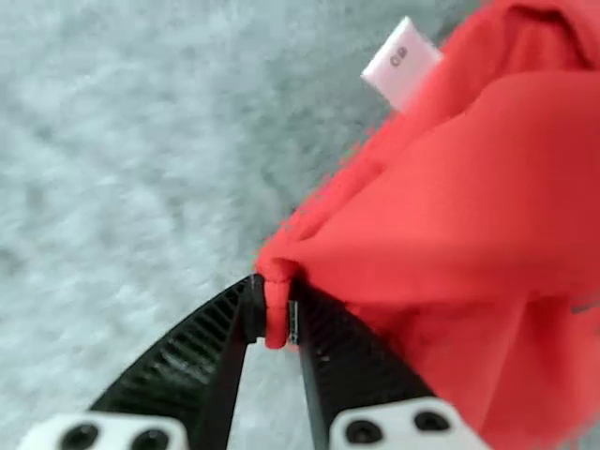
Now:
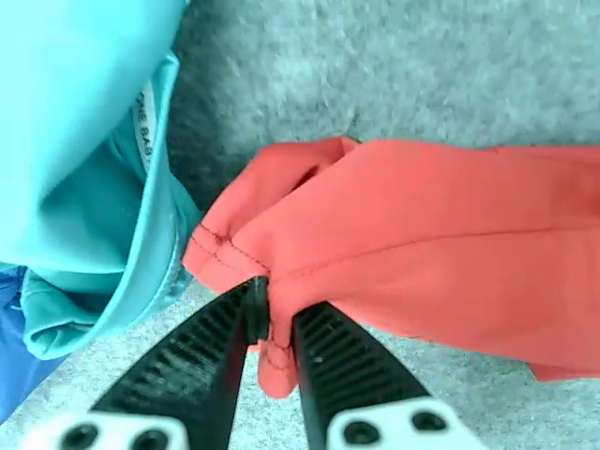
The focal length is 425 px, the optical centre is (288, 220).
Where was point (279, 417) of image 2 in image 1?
out of view
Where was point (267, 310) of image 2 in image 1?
moved
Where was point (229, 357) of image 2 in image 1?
on the gripper
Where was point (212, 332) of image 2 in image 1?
on the gripper
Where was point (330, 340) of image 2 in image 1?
on the gripper
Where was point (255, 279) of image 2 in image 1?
moved
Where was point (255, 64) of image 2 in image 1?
out of view
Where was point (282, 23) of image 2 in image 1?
out of view
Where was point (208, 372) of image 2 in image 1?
on the gripper
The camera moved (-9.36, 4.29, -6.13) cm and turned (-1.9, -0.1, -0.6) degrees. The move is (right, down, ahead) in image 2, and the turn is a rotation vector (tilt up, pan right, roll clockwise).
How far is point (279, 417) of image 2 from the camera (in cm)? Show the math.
Same point in image 1: out of view, so can't triangulate
Depth by eye ≈ 25.2 cm
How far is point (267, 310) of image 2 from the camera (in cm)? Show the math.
Same point in image 1: it moved, so can't triangulate
Depth by eye ≈ 12.3 cm
